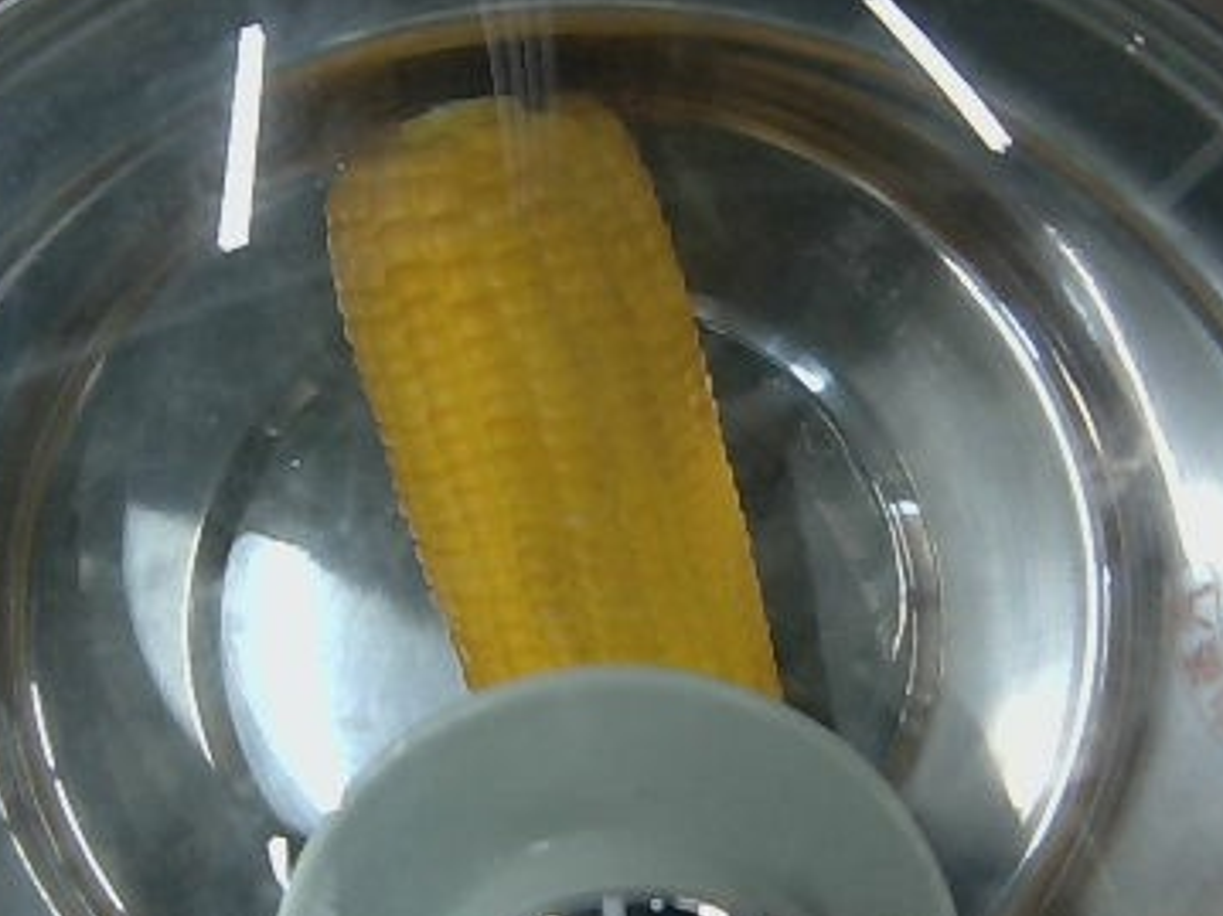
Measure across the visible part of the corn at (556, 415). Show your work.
Physical size: about 4.9 cm
Endpoints: (390, 458), (704, 378)
Apparent size = sqrt((704 - 390)^2 + (458 - 378)^2) = 324 px
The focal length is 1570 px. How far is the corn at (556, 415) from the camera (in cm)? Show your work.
Depth = focal length * physical size / apparent size = 1570 * 4.9 / 324 = 23.7 cm
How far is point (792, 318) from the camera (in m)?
0.279
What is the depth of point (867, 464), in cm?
28.6
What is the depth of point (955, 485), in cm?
27.6
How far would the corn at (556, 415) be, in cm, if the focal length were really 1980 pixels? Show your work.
Depth = focal length * physical size / apparent size = 1980 * 4.9 / 324 = 29.9 cm
